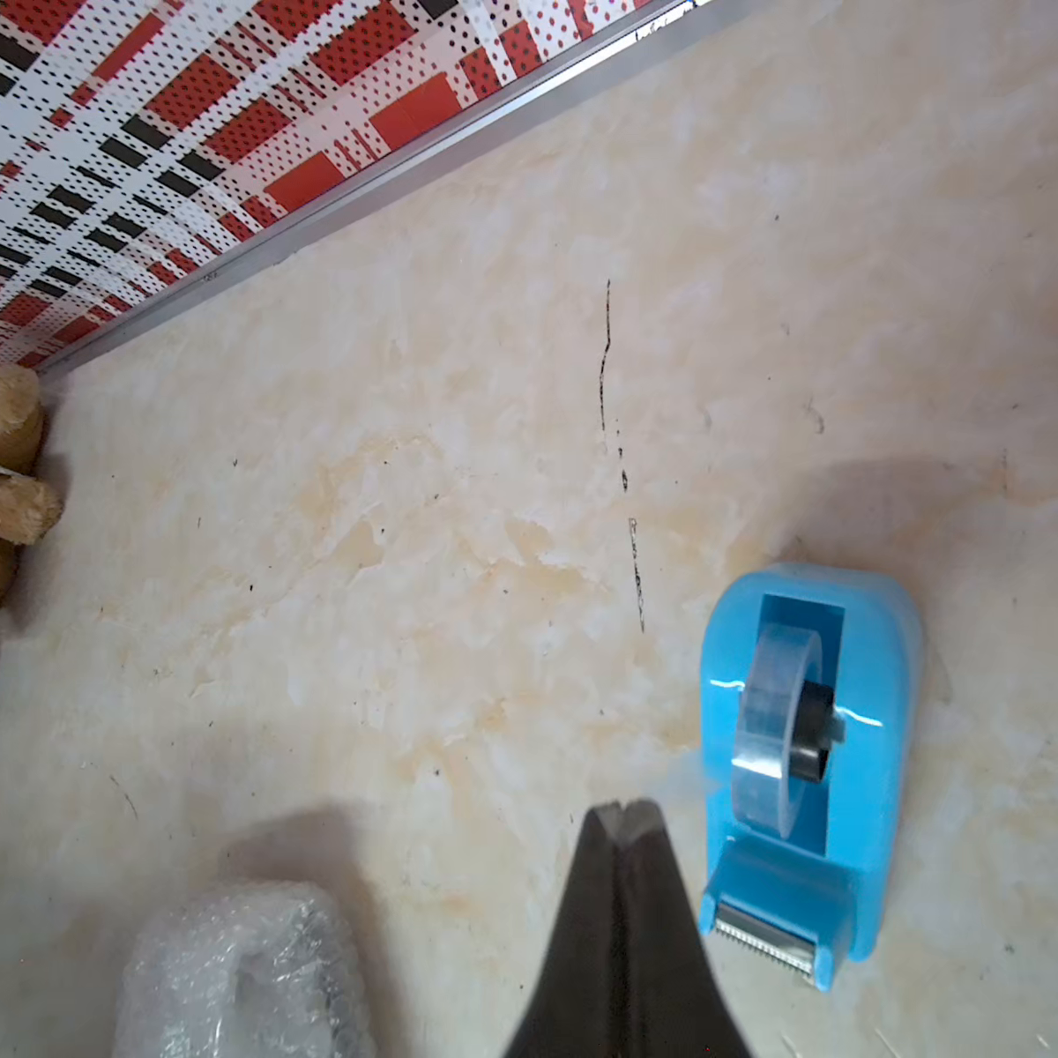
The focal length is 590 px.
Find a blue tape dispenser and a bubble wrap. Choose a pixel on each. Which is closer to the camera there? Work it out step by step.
Blue tape dispenser: pixel (814, 633), depth ≈ 15.7 cm
Bubble wrap: pixel (243, 982), depth ≈ 23.7 cm
Compare the depths: 15.7 < 23.7
Answer: blue tape dispenser
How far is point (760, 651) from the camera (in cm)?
15.9
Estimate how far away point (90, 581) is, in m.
0.46
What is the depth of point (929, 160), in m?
0.21
